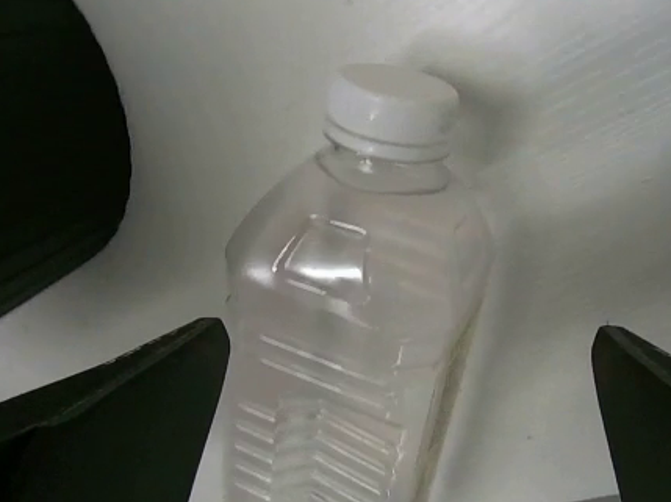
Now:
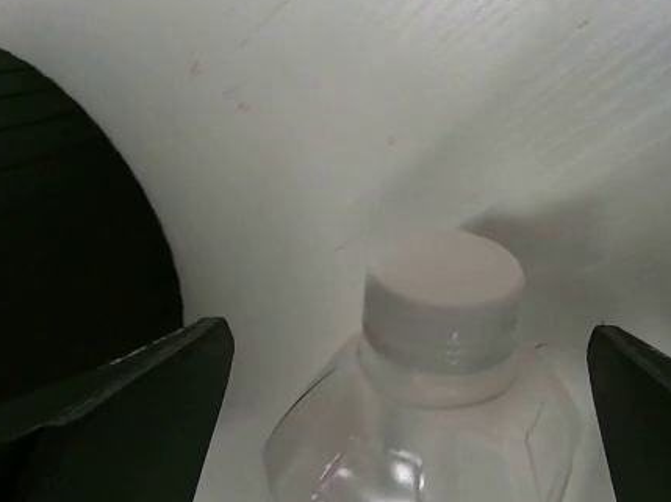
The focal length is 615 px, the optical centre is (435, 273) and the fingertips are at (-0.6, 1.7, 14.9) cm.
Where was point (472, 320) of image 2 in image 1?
[417, 113]
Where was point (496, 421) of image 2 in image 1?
[431, 209]
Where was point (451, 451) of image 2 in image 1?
[394, 226]
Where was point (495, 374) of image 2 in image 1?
[432, 171]
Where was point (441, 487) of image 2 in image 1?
[385, 254]
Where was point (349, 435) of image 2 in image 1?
[310, 215]
